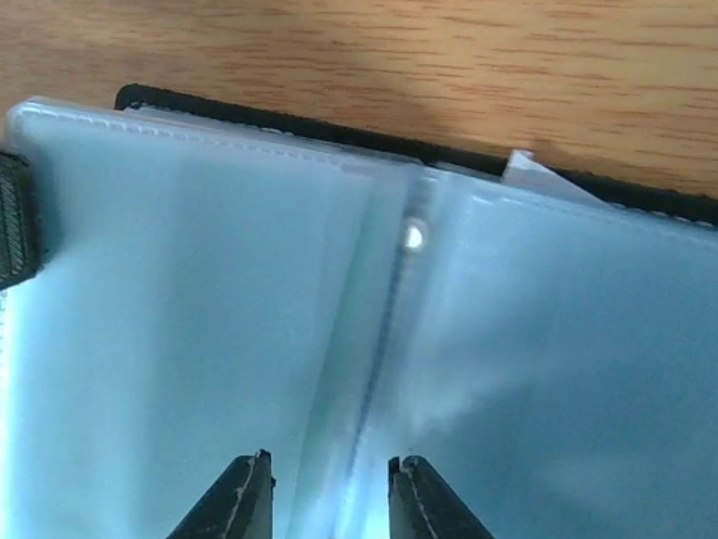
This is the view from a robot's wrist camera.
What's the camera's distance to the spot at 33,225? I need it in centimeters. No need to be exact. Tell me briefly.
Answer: The camera is 7 cm from the spot at 33,225.
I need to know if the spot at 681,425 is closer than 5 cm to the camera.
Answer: No
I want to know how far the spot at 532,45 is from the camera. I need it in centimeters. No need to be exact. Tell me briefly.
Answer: The depth is 10 cm.
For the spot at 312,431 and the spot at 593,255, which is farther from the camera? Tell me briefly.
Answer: The more distant is the spot at 312,431.
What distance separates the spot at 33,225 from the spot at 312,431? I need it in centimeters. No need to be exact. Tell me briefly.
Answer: roughly 6 cm
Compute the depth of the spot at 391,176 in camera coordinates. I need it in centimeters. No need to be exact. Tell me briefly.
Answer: The camera is 10 cm from the spot at 391,176.
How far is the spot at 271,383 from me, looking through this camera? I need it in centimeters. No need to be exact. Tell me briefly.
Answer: 11 cm, roughly.
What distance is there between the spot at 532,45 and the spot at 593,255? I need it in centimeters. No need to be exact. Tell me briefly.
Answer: About 4 cm apart.
